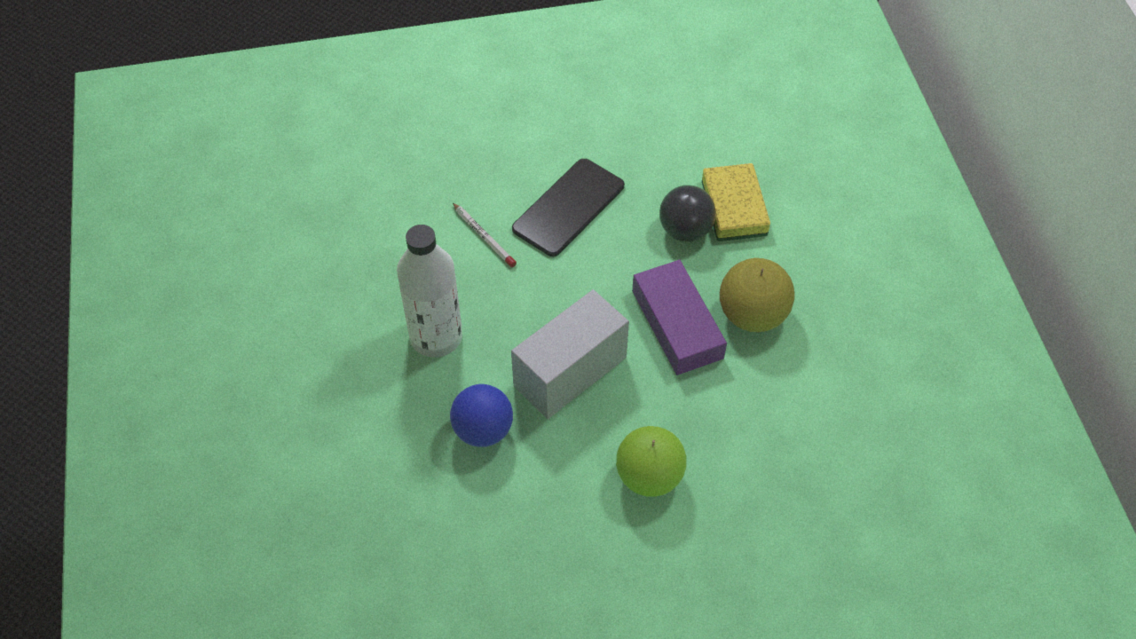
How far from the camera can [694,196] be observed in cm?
146.5

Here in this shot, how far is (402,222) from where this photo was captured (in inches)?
60.16

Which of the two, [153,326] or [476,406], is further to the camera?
[153,326]

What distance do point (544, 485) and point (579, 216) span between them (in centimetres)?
35.6

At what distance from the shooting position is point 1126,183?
1304mm

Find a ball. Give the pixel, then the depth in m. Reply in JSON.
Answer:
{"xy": [481, 415], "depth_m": 1.308}

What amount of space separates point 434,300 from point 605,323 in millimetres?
184

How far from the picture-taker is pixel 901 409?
1.384 metres

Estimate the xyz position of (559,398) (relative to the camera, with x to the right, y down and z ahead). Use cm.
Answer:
(-0.9, 8.5, 136.2)

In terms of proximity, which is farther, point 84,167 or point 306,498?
point 84,167

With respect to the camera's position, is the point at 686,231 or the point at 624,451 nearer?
the point at 624,451

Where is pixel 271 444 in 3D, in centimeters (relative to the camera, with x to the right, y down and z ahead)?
(-31.9, 13.4, 136.0)

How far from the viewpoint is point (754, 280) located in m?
1.386

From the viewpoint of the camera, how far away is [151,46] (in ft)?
9.640

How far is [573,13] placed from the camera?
1.729m

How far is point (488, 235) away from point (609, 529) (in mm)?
399

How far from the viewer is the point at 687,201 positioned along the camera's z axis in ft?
4.795

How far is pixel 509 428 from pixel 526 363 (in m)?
0.071
